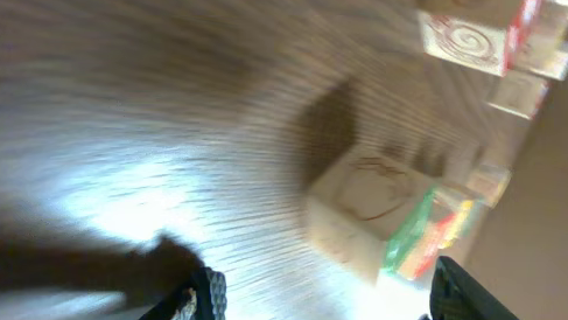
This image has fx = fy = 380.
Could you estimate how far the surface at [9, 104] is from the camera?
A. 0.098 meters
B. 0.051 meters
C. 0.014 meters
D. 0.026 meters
B
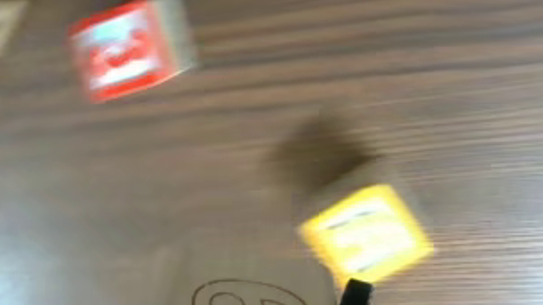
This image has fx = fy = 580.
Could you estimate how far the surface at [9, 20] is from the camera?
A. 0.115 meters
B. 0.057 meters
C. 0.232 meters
C
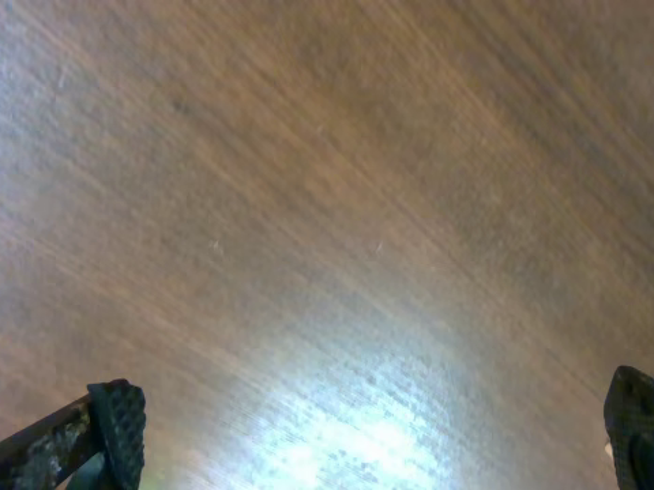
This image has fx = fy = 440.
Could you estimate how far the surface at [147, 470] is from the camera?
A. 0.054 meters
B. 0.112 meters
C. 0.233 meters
C
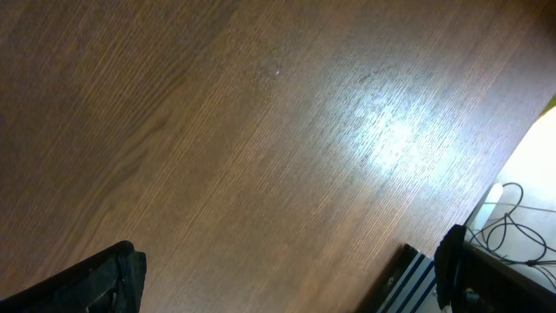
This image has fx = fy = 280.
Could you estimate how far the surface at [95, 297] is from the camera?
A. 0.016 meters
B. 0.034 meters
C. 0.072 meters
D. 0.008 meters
C
